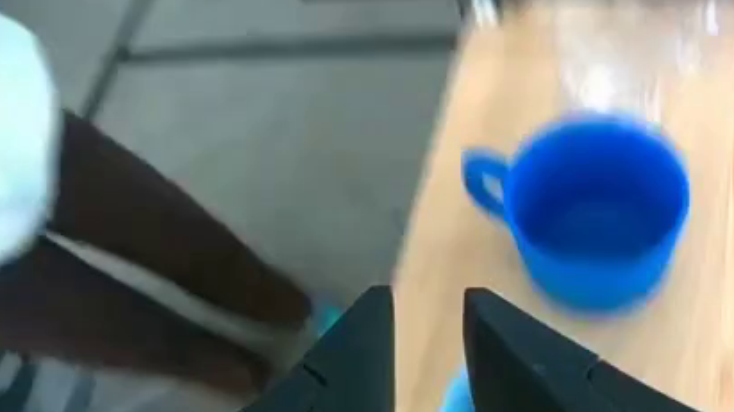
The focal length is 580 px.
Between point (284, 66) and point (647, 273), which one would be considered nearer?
point (647, 273)

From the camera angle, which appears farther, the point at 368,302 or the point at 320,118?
the point at 320,118

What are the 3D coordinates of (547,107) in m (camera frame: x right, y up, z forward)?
(0.129, 0.070, 0.411)

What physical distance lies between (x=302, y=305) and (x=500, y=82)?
1091 millimetres

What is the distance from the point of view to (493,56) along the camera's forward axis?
447mm

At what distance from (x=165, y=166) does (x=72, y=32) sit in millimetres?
1019

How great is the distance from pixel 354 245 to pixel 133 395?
67.0 centimetres

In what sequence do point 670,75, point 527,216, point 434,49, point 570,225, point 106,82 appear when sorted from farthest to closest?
point 106,82 > point 434,49 > point 670,75 > point 570,225 > point 527,216

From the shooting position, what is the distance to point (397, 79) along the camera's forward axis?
1761 mm

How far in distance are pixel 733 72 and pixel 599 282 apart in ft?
0.674

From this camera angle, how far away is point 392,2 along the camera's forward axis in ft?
6.320

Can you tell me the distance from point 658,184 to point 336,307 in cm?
123.5

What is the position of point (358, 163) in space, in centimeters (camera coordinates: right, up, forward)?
(-2.4, 12.2, 166.1)

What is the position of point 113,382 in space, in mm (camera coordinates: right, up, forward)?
(-641, -448, 1481)

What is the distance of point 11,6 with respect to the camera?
9.109ft

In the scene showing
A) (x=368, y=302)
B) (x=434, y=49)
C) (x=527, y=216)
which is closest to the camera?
(x=368, y=302)

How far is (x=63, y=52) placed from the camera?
2.454 metres

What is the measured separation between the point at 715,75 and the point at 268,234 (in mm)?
1386

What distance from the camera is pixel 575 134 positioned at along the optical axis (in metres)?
0.305

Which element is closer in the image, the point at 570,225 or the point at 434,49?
the point at 570,225

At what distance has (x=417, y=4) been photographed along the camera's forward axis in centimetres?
188.9

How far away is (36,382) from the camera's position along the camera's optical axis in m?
1.058

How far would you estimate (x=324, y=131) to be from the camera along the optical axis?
1.763 m
